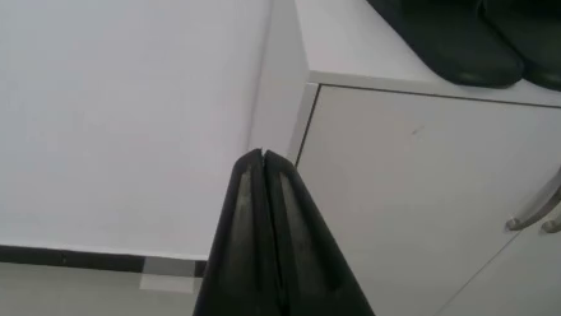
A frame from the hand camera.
Question: Check if the black slippers at (480, 12) is closer to camera than the spot at (403, 86). Yes or no?
Answer: no

Question: What's the camera-distance offset of the spot at (543, 297) beyond the spot at (434, 245)? Measure in centimetres.
Answer: about 9.6 cm

Question: Which is the more distant of the spot at (96, 42) and the spot at (330, 117)?
Answer: the spot at (96, 42)

Question: Give me the direct distance from the black slippers at (480, 12) to the spot at (434, 245). Measure in centimetres.
Answer: about 18.5 cm

Question: Length of the straight line joining the spot at (403, 86) and the spot at (91, 294)? Measure in centimetres.
Answer: about 72.6 cm

Question: From the camera, how far is the spot at (205, 215)? Measure in centimetres.
Answer: about 69.8 cm

Question: Quick one: depth of the spot at (91, 294)? Measure in centimetres.
Answer: about 74.6 cm

Question: Distance between the spot at (543, 297) and the spot at (96, 42) please
Measure in centimetres.
Answer: about 56.7 cm

